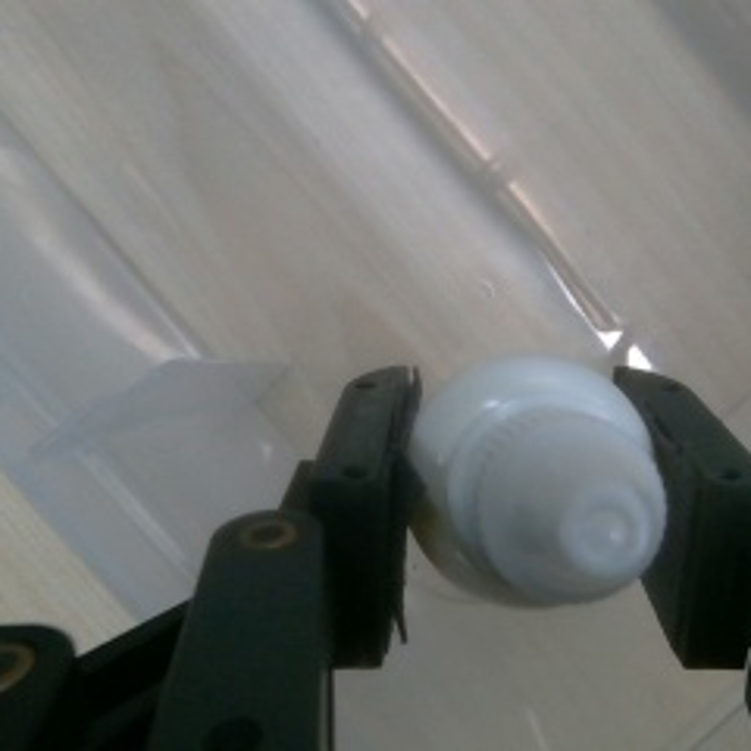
A grasp on the small bottle at [536, 524] requires a jaw opening of about 2.7 cm.
